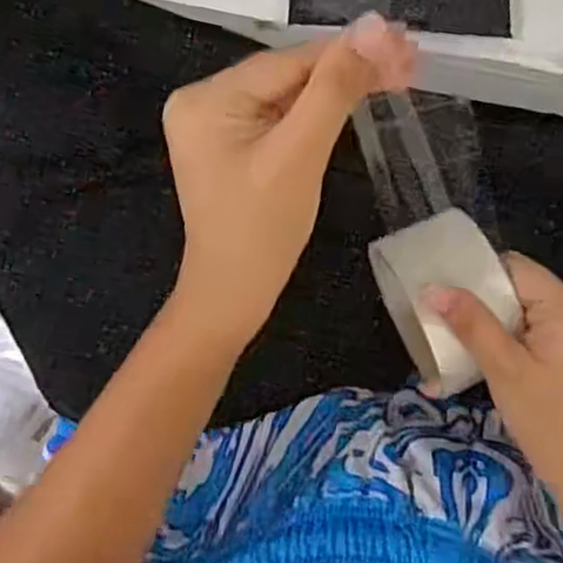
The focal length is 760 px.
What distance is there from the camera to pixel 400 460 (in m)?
0.390

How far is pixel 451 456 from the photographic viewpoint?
395 mm

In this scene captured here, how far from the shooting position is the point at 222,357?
30.9cm

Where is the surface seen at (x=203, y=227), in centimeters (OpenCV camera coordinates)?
(-2.8, -2.1, 27.7)

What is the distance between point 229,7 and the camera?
1.453 ft

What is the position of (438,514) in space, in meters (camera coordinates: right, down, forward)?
(0.072, 0.102, 0.370)

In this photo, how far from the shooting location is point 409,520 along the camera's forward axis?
1.201ft

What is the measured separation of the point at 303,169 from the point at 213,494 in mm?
204

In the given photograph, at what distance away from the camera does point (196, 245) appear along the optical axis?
0.282m

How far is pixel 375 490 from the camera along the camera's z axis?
0.380 metres

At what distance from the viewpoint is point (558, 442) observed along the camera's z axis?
35.6cm

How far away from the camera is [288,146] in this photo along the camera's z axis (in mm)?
263

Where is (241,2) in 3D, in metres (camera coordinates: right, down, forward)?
(-0.024, -0.171, 0.443)
